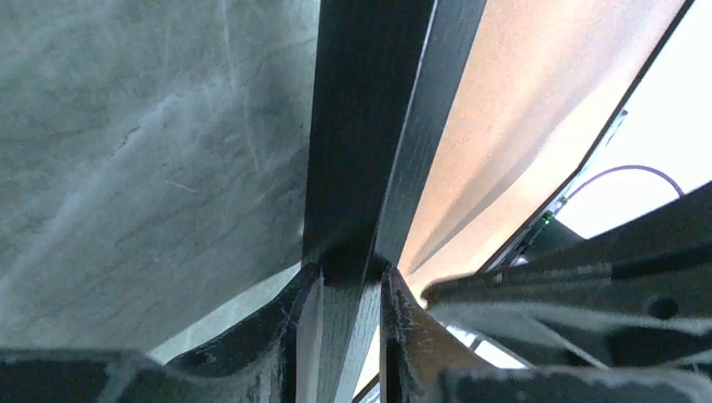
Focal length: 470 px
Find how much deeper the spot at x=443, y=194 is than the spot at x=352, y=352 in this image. About 3.7 cm
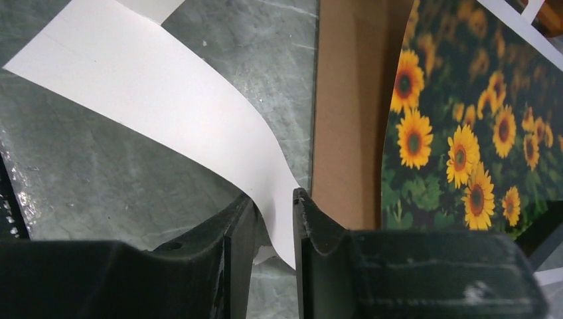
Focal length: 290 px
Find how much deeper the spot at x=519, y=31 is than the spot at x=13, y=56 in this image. About 15.9 cm
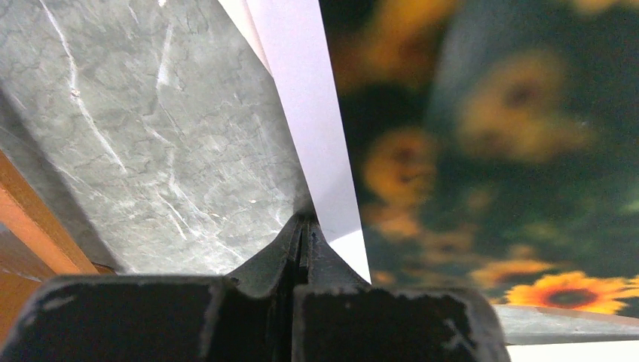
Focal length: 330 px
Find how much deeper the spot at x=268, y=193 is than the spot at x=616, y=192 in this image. About 3.9 cm
